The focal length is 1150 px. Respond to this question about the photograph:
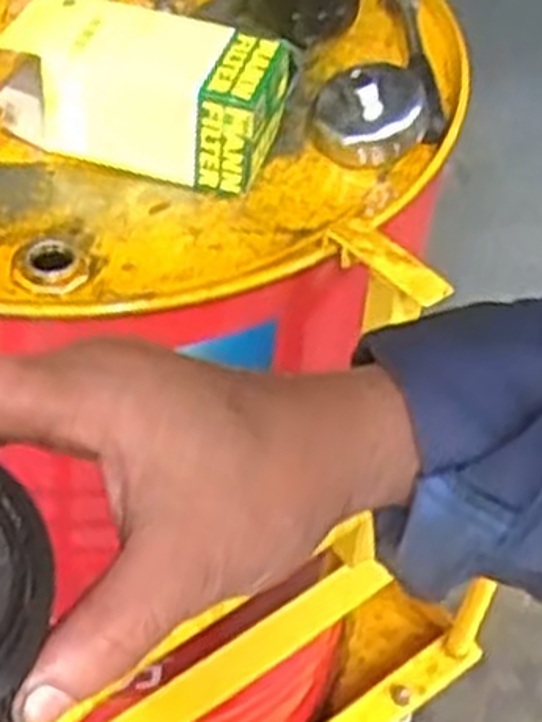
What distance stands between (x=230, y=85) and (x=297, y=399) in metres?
0.444

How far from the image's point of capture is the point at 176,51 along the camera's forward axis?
2.568 ft

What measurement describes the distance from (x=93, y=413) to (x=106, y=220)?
1.477ft

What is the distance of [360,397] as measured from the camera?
1.127ft

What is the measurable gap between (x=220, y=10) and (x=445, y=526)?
0.719 metres

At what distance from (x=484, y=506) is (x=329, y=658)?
0.988m

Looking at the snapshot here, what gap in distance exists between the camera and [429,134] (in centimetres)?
79.3

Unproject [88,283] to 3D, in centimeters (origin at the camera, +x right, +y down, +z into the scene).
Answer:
(-11.1, -4.7, 69.8)

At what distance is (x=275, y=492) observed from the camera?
314 mm

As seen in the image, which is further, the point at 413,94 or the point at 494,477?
the point at 413,94

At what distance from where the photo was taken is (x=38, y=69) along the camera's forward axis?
797 millimetres

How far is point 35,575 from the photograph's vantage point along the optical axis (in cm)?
26.7

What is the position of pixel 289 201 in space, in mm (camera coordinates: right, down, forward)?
(12, -107, 772)

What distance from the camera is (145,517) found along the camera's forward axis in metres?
0.302

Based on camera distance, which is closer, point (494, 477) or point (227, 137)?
point (494, 477)

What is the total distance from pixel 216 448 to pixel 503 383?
0.312 feet

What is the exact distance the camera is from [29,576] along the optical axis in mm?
265

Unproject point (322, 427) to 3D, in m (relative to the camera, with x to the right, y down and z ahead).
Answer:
(0.015, 0.019, 0.331)

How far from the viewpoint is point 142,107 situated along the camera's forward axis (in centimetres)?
80.4

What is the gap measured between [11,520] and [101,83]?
1.902 feet
